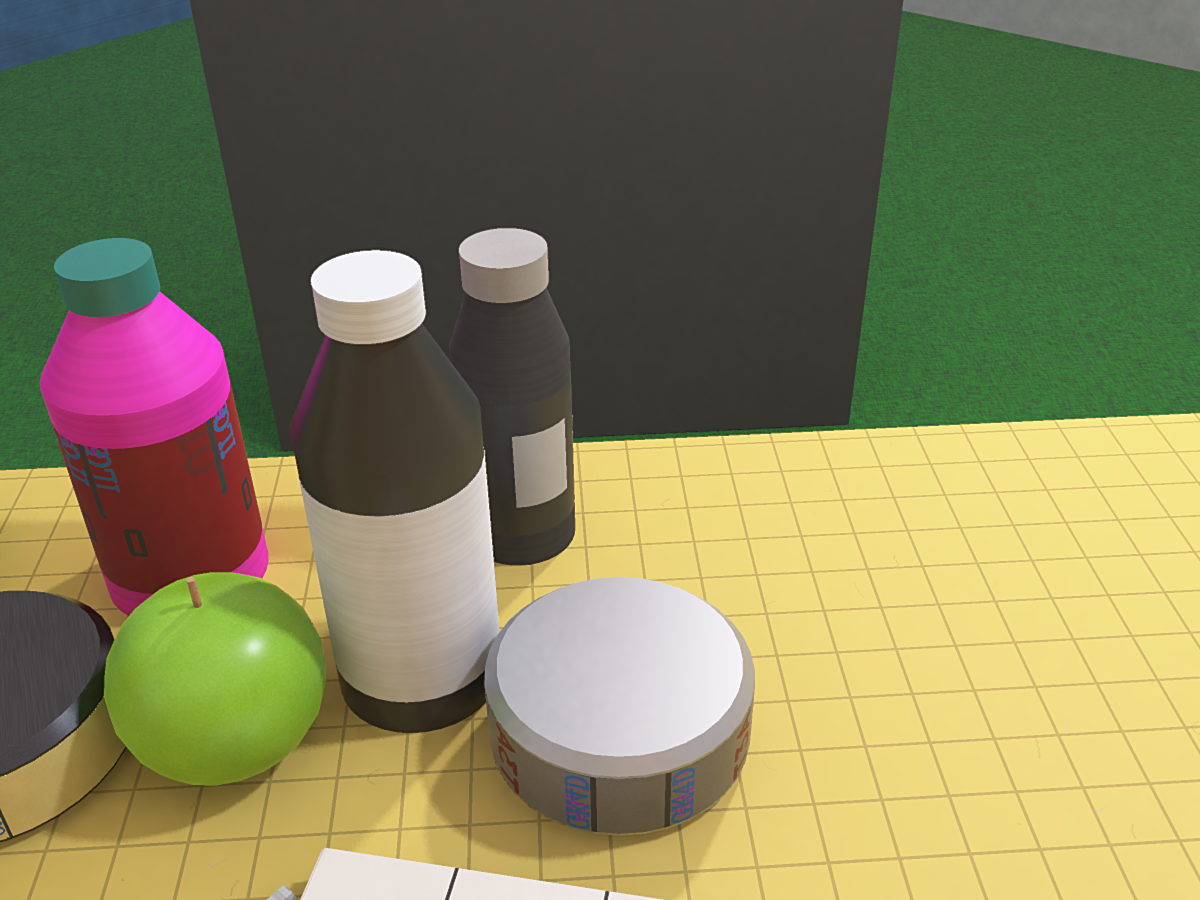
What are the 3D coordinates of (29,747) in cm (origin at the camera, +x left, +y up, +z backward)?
(16.8, -8.7, -36.2)

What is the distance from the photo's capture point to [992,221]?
2480 mm

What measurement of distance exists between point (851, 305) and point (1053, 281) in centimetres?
69.2

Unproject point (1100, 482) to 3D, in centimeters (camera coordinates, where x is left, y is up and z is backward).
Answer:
(-20.8, -1.4, -51.2)

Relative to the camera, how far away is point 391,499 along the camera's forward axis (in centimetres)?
35.0

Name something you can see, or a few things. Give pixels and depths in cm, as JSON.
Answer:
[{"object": "can", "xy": [619, 705], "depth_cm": 37.0}]

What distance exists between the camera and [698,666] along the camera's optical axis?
1.255 ft

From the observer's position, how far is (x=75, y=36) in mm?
3416

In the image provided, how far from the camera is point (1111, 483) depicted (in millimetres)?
512

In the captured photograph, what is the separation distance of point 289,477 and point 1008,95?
291.4 centimetres

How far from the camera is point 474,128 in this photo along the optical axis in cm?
158.9

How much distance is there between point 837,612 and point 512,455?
0.433 feet

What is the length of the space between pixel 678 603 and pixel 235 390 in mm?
1727

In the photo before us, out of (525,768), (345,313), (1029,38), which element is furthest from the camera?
(1029,38)

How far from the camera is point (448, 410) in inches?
13.87

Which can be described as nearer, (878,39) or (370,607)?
(370,607)

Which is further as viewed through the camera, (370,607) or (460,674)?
(460,674)

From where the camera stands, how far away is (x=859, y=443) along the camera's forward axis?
537 mm
